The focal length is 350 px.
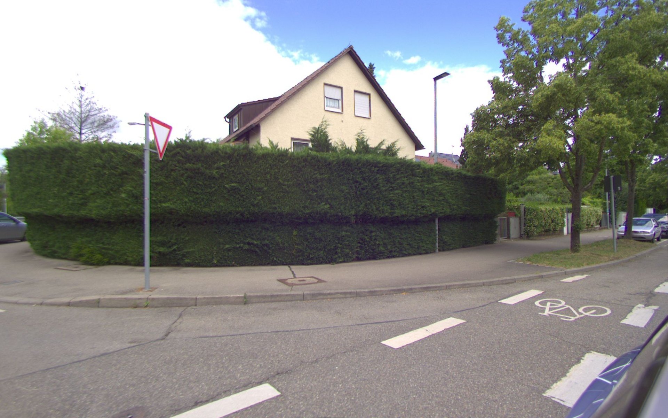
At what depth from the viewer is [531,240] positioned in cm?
1630

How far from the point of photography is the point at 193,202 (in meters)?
8.01

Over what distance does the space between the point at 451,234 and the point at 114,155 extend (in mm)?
10843

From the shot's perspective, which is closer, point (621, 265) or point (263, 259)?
point (263, 259)

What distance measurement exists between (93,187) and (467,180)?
1193 cm

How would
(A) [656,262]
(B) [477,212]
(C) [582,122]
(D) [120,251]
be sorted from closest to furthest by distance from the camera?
(D) [120,251], (C) [582,122], (A) [656,262], (B) [477,212]

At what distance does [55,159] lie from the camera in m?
8.74

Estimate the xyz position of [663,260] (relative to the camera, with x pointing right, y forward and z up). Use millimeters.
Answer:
(10352, 10713, -1664)

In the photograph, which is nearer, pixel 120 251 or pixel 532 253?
pixel 120 251

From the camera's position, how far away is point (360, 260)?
9598 mm

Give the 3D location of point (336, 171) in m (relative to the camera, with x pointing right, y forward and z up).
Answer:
(0.17, 9.04, 0.84)

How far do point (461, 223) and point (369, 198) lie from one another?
5642 mm

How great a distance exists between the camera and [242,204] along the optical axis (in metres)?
8.23

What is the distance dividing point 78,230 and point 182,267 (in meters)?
3.24

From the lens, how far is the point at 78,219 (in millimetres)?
9079

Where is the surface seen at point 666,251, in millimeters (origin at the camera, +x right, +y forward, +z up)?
(13174, 13492, -1748)

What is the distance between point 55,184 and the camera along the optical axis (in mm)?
8770

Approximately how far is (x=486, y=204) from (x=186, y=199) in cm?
1151

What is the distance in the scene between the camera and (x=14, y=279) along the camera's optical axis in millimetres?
7237

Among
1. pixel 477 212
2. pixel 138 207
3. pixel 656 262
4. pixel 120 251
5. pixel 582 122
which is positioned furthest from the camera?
pixel 477 212

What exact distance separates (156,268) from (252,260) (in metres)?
2.21

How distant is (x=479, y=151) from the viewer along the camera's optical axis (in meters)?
12.4

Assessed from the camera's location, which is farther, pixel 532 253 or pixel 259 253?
pixel 532 253
